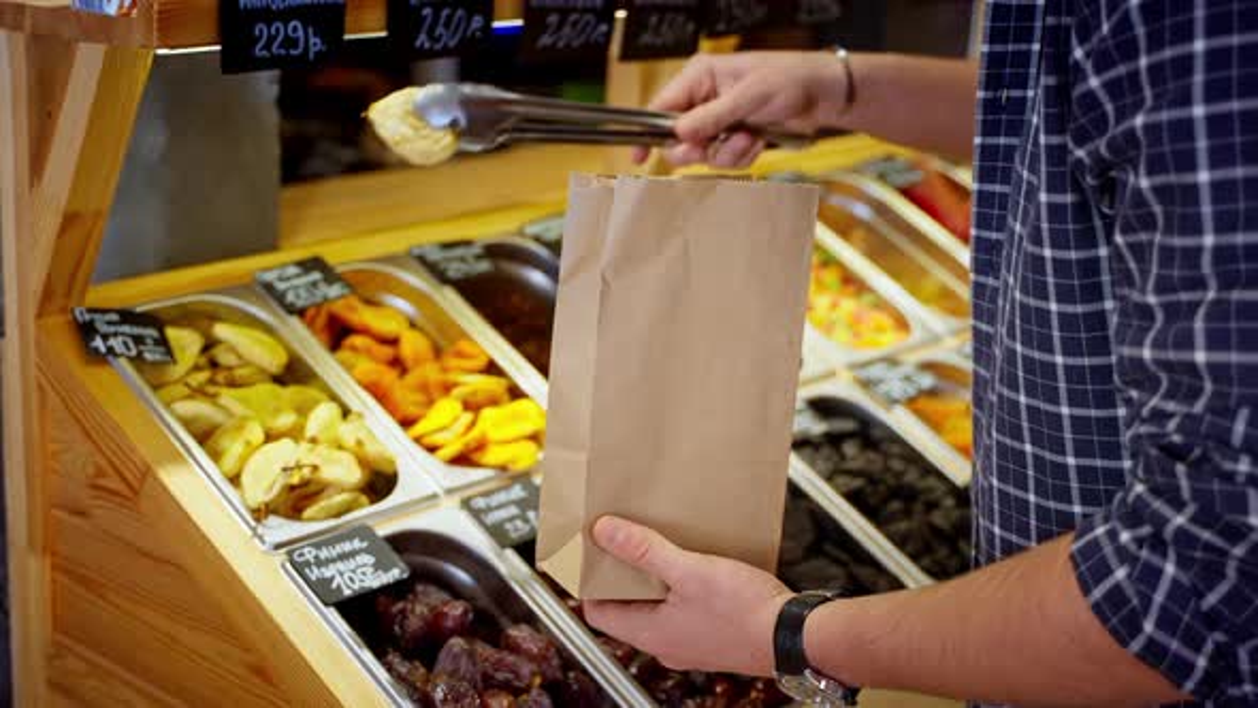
Before I go further, how long is the metal tongs located at [557, 122]?
A) 0.6 feet
B) 0.8 feet
C) 0.3 feet
D) 0.4 feet
B
which is deeper the yellow dried fruit located at [252, 346] or the brown paper bag located at [674, 372]
A) the yellow dried fruit
B) the brown paper bag
A
What's the physical length of the yellow dried fruit located at [252, 346], in feet?
0.2 feet.
